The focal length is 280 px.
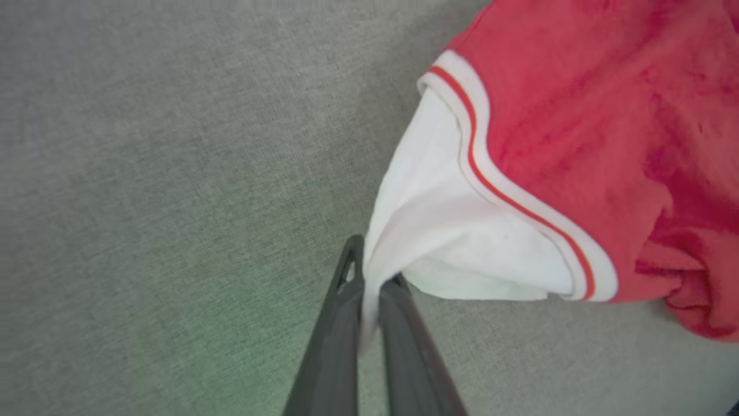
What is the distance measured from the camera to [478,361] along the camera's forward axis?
0.149m

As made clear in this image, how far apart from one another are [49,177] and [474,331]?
20.8cm

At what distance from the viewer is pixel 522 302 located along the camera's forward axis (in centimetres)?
15.9

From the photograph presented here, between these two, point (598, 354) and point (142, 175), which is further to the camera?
point (598, 354)

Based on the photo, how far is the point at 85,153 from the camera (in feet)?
0.379

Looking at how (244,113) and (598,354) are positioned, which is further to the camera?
(598,354)

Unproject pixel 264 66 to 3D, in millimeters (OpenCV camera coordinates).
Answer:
(-49, -64, 137)

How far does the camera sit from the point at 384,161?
5.70 inches

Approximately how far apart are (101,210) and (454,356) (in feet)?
0.577

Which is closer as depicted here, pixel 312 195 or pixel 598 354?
pixel 312 195

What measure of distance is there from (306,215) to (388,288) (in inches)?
2.67

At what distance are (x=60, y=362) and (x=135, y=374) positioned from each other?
2.9cm

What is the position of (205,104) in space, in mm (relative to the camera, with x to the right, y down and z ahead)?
(-73, -43, 129)

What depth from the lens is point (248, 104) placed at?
0.133 m

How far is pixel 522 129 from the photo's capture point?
0.156m

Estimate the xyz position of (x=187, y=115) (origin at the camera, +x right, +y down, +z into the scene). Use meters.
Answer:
(-0.080, -0.037, 0.126)

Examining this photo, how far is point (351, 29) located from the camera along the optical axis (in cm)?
15.1

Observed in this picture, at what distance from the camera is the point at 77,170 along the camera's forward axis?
0.114 m

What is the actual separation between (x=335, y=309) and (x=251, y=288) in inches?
2.85

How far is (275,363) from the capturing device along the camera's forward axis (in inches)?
4.90

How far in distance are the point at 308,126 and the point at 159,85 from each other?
0.222 ft
